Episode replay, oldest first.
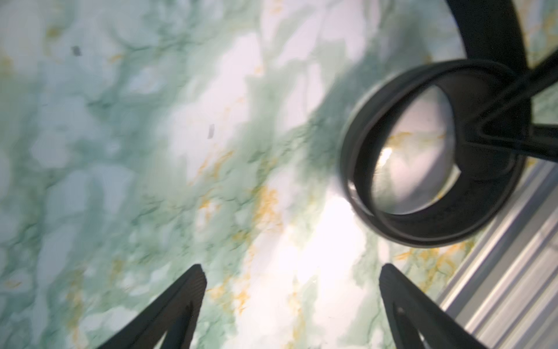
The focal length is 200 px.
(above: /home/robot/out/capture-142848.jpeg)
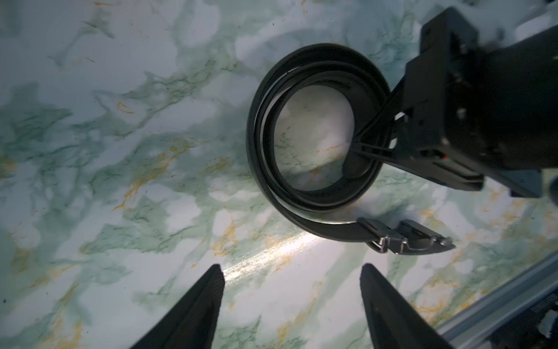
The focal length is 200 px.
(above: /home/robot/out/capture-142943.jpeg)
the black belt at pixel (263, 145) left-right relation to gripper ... Left.
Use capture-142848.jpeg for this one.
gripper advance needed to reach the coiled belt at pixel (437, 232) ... 2 inches.
